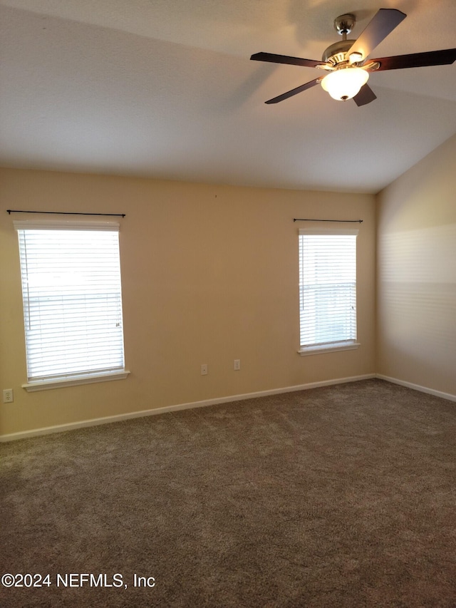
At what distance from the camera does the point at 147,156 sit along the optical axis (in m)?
3.44

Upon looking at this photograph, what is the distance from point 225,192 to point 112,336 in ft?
6.34

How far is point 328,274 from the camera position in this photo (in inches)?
187

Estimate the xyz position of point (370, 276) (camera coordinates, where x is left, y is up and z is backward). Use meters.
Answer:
(-1.88, 0.36, -5.03)

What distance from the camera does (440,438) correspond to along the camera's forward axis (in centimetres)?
323

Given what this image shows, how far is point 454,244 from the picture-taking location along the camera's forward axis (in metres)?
4.01

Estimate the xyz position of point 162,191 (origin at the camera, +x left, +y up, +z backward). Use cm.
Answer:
(67, 115, -388)

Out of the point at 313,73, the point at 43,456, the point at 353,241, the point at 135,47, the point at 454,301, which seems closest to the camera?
the point at 135,47

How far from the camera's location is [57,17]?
6.49 feet

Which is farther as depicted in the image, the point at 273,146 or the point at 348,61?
the point at 273,146

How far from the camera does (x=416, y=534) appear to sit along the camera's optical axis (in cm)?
209

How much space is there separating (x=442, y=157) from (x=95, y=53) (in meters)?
3.58

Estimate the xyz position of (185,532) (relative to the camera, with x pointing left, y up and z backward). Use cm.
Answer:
(24, -128, -214)

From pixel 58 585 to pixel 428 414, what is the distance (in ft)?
11.2

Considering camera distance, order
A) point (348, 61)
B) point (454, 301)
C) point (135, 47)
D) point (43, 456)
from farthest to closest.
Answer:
point (454, 301), point (43, 456), point (135, 47), point (348, 61)

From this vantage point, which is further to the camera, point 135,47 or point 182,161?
point 182,161

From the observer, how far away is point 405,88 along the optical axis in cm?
295

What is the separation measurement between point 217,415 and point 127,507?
1.58m

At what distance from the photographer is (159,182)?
3.87m

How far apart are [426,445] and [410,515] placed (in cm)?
103

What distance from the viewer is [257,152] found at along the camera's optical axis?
3617 millimetres

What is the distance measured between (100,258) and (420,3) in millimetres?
3018

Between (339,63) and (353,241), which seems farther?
(353,241)
